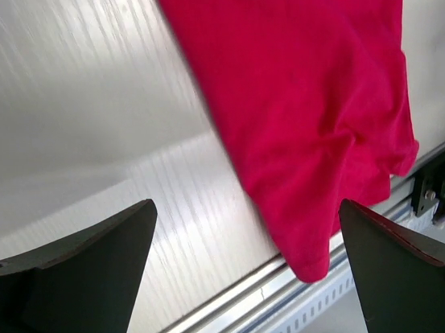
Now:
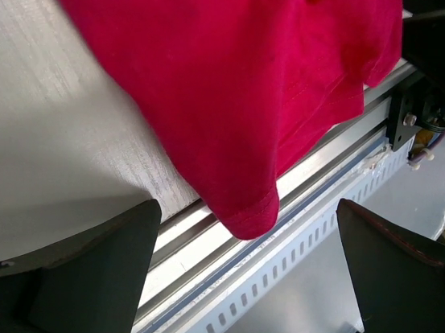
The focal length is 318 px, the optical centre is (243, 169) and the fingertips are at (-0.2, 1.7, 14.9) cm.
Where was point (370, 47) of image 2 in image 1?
[397, 155]
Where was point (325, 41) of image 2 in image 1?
[364, 160]
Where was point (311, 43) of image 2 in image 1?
[355, 163]
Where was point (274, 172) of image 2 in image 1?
[328, 231]
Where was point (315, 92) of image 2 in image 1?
[356, 188]
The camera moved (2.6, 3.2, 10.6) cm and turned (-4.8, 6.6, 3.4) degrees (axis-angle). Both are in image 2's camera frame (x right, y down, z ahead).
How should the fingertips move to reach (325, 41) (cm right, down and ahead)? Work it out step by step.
Same point in image 1: (364, 160)
Lens distortion: small
With the camera's turn undone = (364, 160) rotated by (4.8, -6.6, -3.4) degrees = (323, 128)
Parallax in y = 128 - 41 = 87 px
Pixels from centre = 128 - 169 = -41 px
Depth = (focal length * move down - pixels from centre * move ahead) / parallax = (318 * 3.2 - (-41) * 10.6) / 87 = (1017.6 - (-434.6)) / 87 = 1452.2 / 87 = 16.7 cm
Right of the camera = (x - centre x) * depth / focal length = (325 - 243) * 16.7 / 318 = 4.3 cm
Down from the camera = (y - centre y) * depth / focal length = (41 - 169) * 16.7 / 318 = -6.7 cm
From the fingertips = (right, down, depth) - fingertips = (4.3, -6.7, 16.7) - (-0.2, 1.7, 14.9) = (4.5, -8.4, 1.8) cm
Between the fingers? no
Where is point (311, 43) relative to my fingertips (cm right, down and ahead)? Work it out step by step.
Same point in image 1: (355, 163)
Lens distortion: small
With the camera's turn undone = (355, 163) rotated by (4.8, -6.6, -3.4) degrees = (314, 131)
Parallax in y = 131 - 43 = 88 px
Pixels from centre = 131 - 169 = -38 px
Depth = (focal length * move down - pixels from centre * move ahead) / parallax = (318 * 3.2 - (-38) * 10.6) / 88 = (1017.6 - (-402.8)) / 88 = 1420.4 / 88 = 16.1 cm
Right of the camera = (x - centre x) * depth / focal length = (311 - 243) * 16.1 / 318 = 3.4 cm
Down from the camera = (y - centre y) * depth / focal length = (43 - 169) * 16.1 / 318 = -6.4 cm
From the fingertips = (right, down, depth) - fingertips = (3.4, -6.4, 16.1) - (-0.2, 1.7, 14.9) = (3.6, -8.1, 1.2) cm
Between the fingers? no
